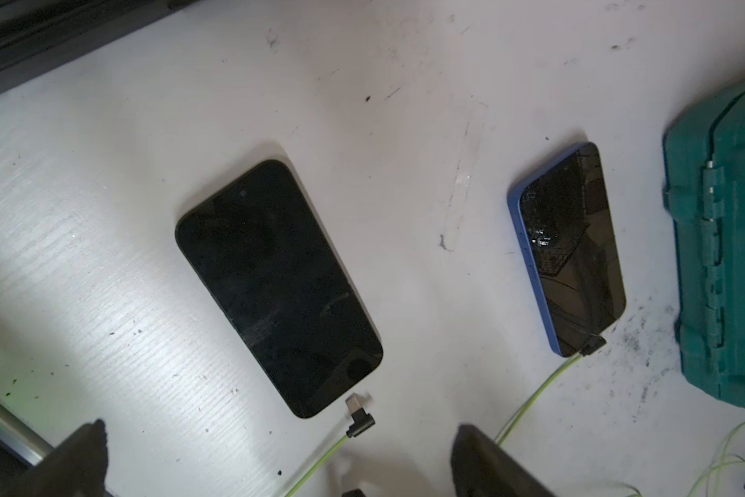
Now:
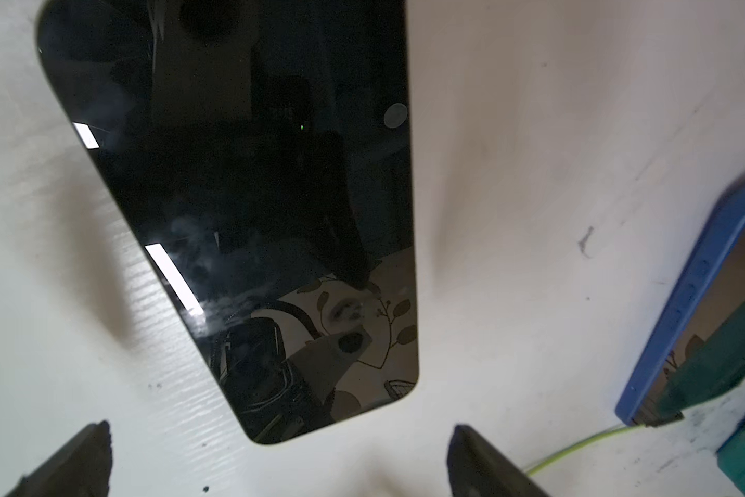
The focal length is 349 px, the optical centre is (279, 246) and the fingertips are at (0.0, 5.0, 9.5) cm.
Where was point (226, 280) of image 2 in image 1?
[258, 311]
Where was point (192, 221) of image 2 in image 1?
[237, 286]
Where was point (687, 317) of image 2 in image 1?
[535, 267]
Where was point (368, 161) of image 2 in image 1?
[301, 234]
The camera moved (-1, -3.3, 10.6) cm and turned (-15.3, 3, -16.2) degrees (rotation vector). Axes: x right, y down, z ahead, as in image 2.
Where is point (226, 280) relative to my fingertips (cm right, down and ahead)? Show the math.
In image 1: (258, 311)
Lens distortion: small, but non-square pixels can throw off triangulation
Depth ≈ 10.4 cm
Right of the camera = (x - centre x) × depth / focal length = (226 - 279) × 10.4 / 349 = -1.6 cm
Down from the camera = (y - centre y) × depth / focal length = (280 - 246) × 10.4 / 349 = 1.0 cm
From the fingertips = (right, down, depth) - fingertips = (-1.6, 1.0, 10.4) - (0.0, 5.0, 9.5) = (-1.6, -4.0, 0.9) cm
Would the fingertips close on that exact spot? no
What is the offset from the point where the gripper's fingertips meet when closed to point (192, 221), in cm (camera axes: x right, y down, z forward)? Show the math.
In image 1: (237, 286)
Lens distortion: small, but non-square pixels can throw off triangulation
Depth ≈ 9.3 cm
Right of the camera = (x - centre x) × depth / focal length = (192 - 279) × 9.3 / 349 = -2.3 cm
Down from the camera = (y - centre y) × depth / focal length = (221 - 246) × 9.3 / 349 = -0.7 cm
From the fingertips = (right, down, depth) - fingertips = (-2.3, -0.7, 9.3) - (0.0, 5.0, 9.5) = (-2.3, -5.7, -0.2) cm
Would the fingertips close on that exact spot? no
